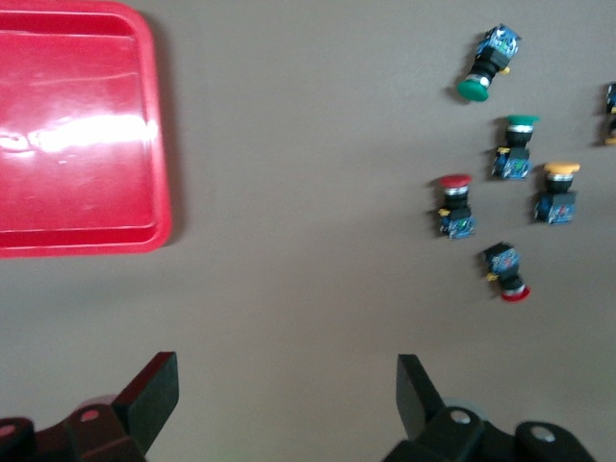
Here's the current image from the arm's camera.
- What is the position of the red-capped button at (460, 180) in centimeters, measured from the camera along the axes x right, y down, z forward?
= 18.5, -6.8, 46.0
